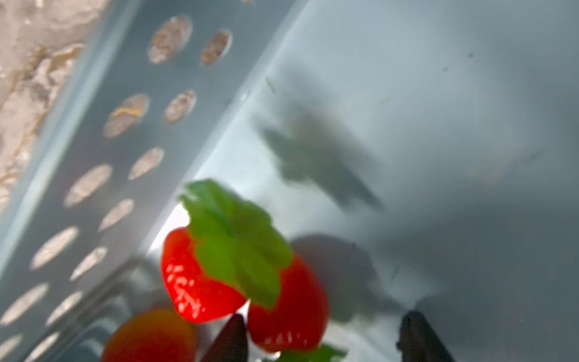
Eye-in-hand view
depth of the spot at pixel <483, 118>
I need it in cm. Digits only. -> 7.8
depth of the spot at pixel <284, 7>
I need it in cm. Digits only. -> 7.9
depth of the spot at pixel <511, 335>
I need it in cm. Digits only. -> 8.9
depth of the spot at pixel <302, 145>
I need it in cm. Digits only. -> 9.1
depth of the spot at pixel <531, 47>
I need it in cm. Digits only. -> 7.2
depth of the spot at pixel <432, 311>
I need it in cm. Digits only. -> 9.3
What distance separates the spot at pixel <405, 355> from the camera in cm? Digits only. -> 9.6
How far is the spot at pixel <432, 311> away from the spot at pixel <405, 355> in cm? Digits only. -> 1.4
